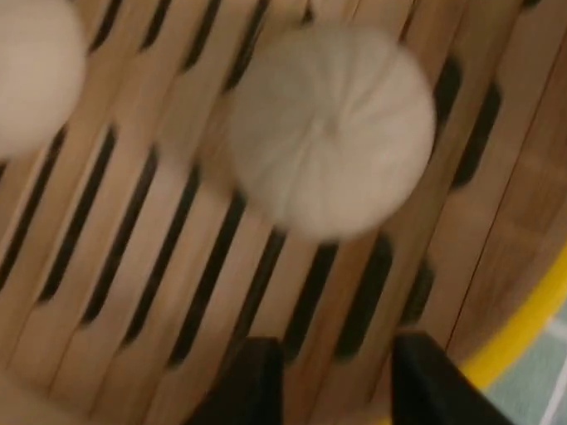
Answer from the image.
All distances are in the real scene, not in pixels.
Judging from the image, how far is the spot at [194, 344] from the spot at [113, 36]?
roughly 3.8 in
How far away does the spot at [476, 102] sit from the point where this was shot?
roughly 8.1 in
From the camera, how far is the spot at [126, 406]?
roughly 8.5 in
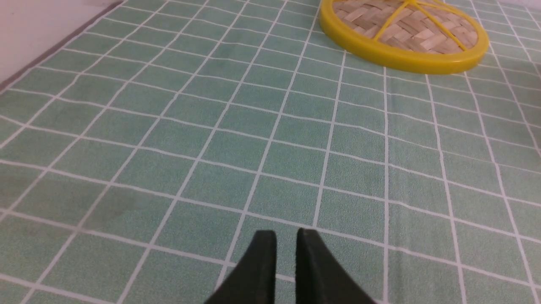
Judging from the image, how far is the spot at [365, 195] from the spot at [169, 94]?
roughly 8.1 in
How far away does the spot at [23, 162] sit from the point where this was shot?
roughly 11.3 in
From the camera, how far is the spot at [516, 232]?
roughly 11.4 in
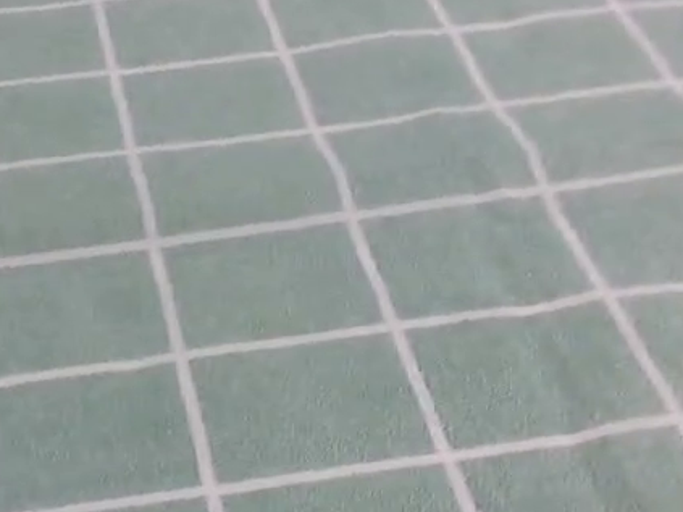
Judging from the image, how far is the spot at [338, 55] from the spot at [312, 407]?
roughly 5.7 in
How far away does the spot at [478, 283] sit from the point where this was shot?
roughly 13.7 in
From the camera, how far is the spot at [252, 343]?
roughly 13.0 in
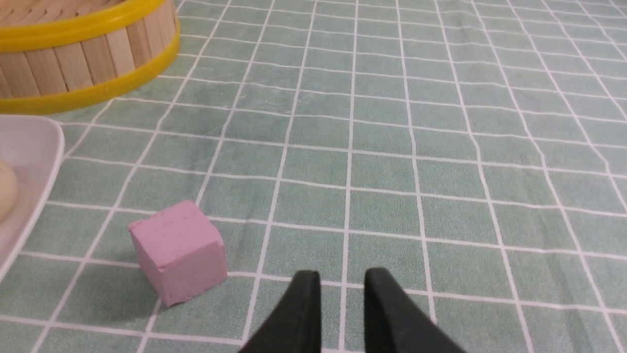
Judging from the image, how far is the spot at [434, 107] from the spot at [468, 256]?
roughly 6.7 in
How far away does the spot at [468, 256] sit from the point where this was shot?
roughly 11.2 in
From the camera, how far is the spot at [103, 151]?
roughly 13.5 in
